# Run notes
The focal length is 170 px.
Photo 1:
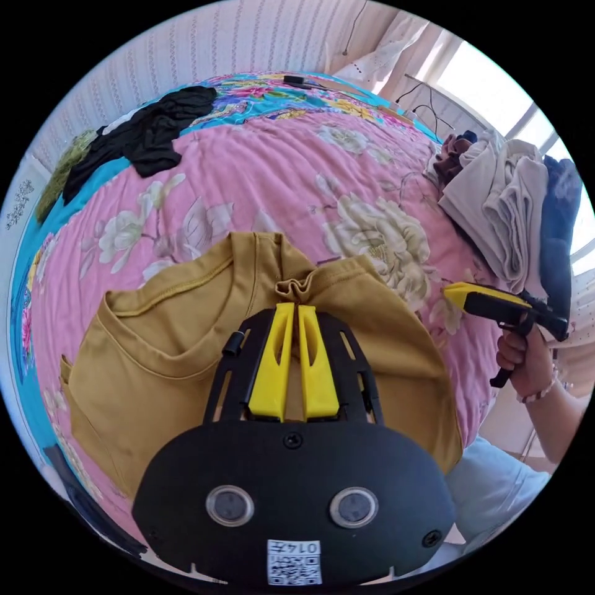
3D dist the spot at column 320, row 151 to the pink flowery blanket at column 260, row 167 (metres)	0.121
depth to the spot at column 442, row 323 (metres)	0.209
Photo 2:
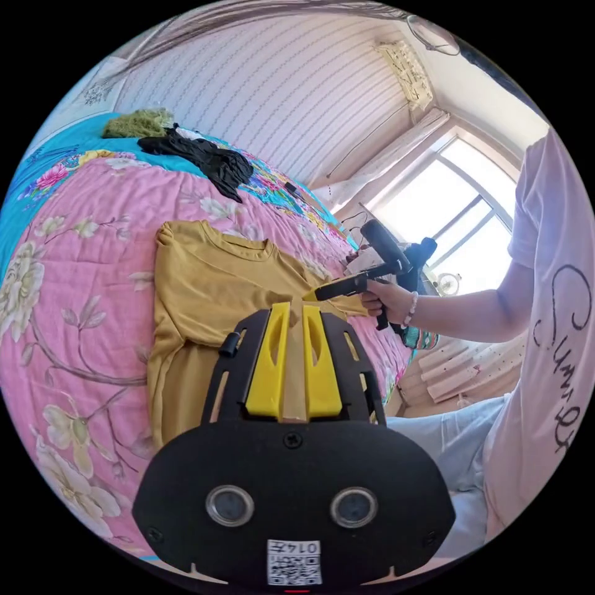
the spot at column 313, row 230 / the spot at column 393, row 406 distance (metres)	1.969
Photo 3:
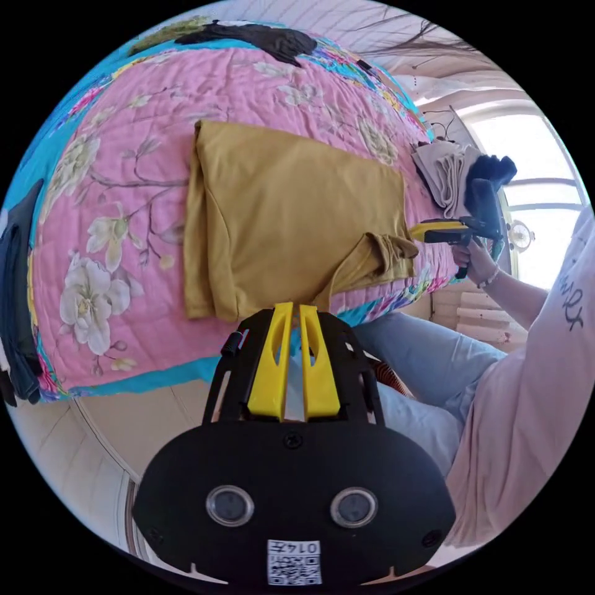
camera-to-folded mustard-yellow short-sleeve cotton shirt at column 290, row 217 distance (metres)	0.252
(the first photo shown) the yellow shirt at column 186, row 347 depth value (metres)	0.149
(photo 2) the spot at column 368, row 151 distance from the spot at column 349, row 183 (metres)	0.586
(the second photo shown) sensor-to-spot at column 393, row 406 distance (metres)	1.591
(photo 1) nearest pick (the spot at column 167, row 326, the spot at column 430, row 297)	spot at column 167, row 326
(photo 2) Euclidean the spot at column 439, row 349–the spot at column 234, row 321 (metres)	2.048
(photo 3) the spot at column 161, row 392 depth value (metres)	0.634
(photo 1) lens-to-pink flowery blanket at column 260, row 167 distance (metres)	0.213
